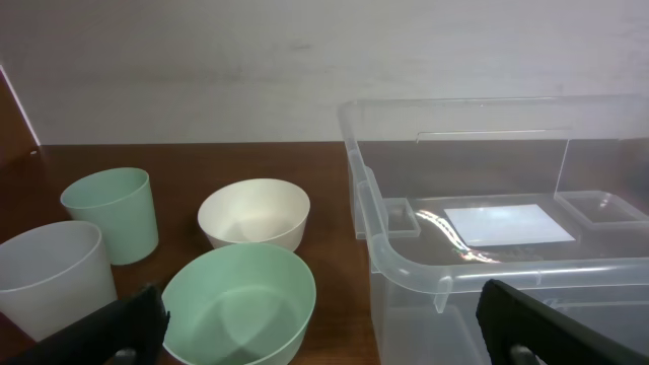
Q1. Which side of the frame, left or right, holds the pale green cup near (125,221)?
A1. Left

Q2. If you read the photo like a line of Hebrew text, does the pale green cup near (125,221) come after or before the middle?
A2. After

